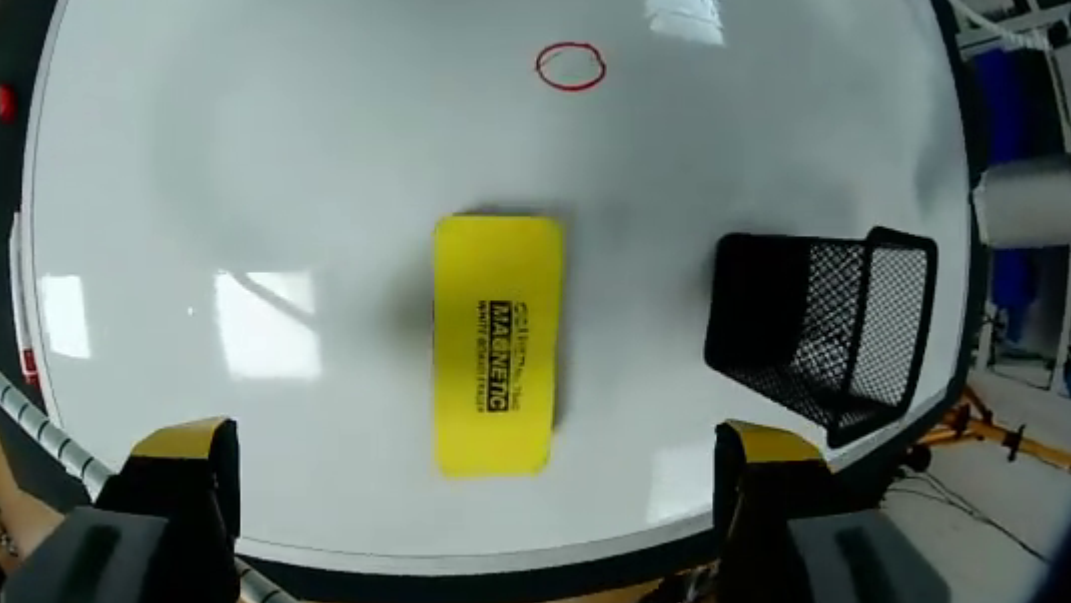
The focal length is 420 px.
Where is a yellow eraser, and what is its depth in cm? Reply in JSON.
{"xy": [499, 265], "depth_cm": 15.9}
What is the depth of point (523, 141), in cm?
18.3
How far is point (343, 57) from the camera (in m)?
0.176
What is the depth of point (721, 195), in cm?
19.2
